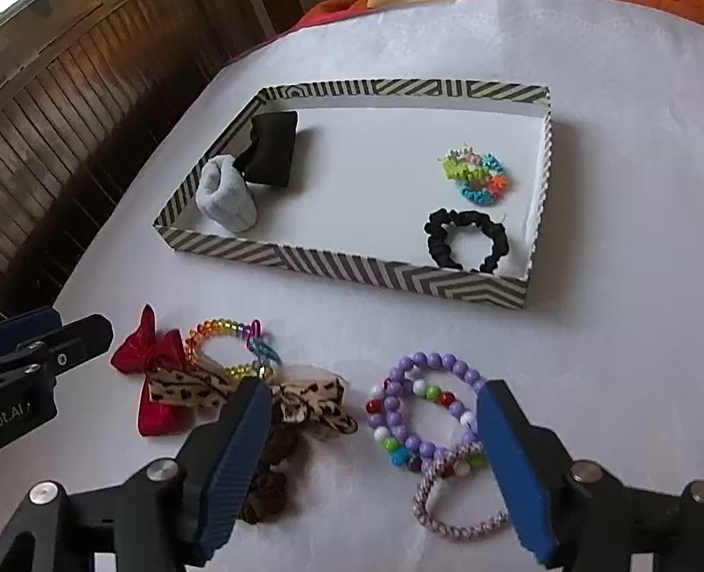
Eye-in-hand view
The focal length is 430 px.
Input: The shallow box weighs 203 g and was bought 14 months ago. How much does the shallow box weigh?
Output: The shallow box weighs 203 g.
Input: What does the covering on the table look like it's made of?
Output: White fabric
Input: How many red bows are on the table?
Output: Just one
Input: Let me know how far beyond the white-covered table at column 668, row 232 the spot at pixel column 111, row 253 sits along the viewing direction.
Output: 16 cm
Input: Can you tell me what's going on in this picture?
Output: A robot gripper is held over a white-covered table with hair accessories and beaded bracelets lying near a shallow patterned box that holds a few more items.
